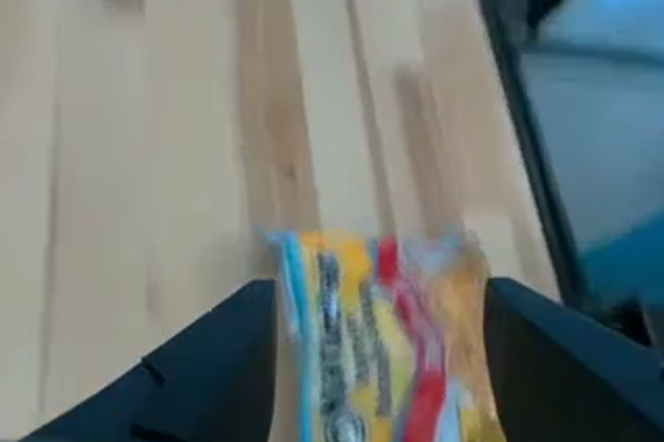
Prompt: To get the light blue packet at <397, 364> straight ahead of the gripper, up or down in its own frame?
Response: Shift down.

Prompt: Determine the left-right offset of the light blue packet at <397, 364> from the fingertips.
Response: It's 2.5 cm to the right.

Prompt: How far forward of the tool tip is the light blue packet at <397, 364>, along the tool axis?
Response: The light blue packet at <397, 364>: 15.8 cm.

